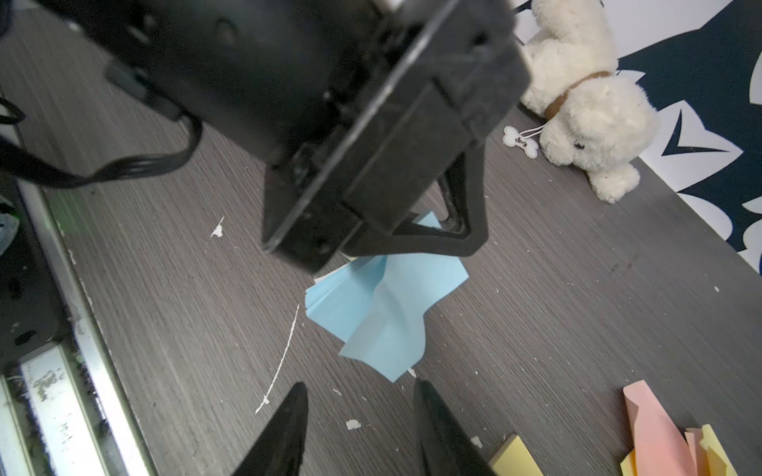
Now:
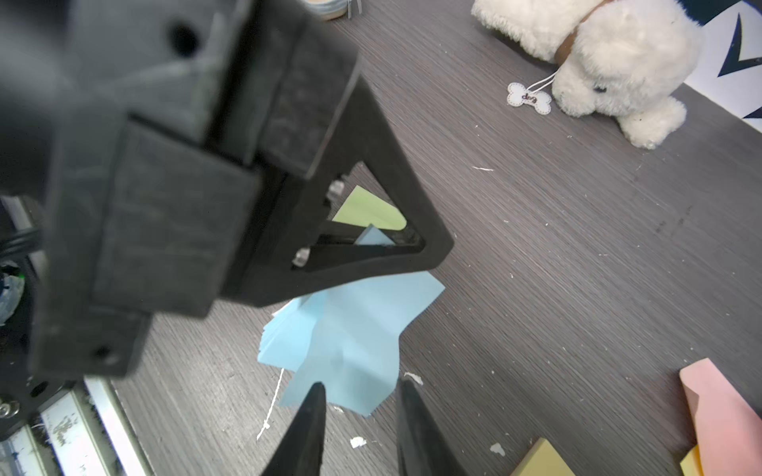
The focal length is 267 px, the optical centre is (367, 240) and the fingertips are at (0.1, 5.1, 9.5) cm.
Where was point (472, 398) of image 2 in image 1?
[457, 393]
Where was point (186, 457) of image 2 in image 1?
[180, 425]
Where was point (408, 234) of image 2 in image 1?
[451, 225]
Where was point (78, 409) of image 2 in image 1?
[65, 364]
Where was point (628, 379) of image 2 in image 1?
[584, 391]
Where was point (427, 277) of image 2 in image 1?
[454, 268]
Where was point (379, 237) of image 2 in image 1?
[433, 221]
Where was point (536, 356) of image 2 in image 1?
[513, 363]
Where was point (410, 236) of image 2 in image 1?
[452, 226]
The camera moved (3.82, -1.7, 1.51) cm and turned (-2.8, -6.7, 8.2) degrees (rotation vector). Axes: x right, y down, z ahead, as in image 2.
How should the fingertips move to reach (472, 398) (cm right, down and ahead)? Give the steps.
Match in image 1: (457, 393)
Lens distortion: small
Corrected for the turn = (457, 393) rotated by (2.8, 6.7, -8.2) degrees = (511, 367)
Parallax in x = 511 - 472 = 39 px
Pixels from centre = 511 - 367 = 144 px
Depth = (focal length × move right - pixels from centre × move ahead) / parallax = (267 × 3.82 - 144 × 1.51) / 39 = (1019.94 - 217.44) / 39 = 802.5 / 39 = 20.6 cm
Right of the camera ≈ 8.1 cm
Down from the camera ≈ 11.4 cm
Offset = (right, down, depth) - fingertips = (8.1, 11.4, 20.6) - (0.1, 5.1, 9.5) = (8.0, 6.3, 11.1) cm
Between the fingers? no
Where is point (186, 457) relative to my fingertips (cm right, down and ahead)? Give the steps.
Match in image 1: (180, 425)
Lens distortion: small
Corrected for the turn = (180, 425) rotated by (2.8, 6.7, -8.2) degrees = (252, 416)
Parallax in x = 252 - 186 = 66 px
Pixels from centre = 252 - 367 = -115 px
Depth = (focal length × move right - pixels from centre × move ahead) / parallax = (267 × 3.82 - (-115) × 1.51) / 66 = (1019.94 - (-173.65)) / 66 = 1193.59 / 66 = 18.1 cm
Right of the camera ≈ -12.3 cm
Down from the camera ≈ 13.8 cm
Offset = (right, down, depth) - fingertips = (-12.3, 13.8, 18.1) - (0.1, 5.1, 9.5) = (-12.4, 8.7, 8.6) cm
Between the fingers? no
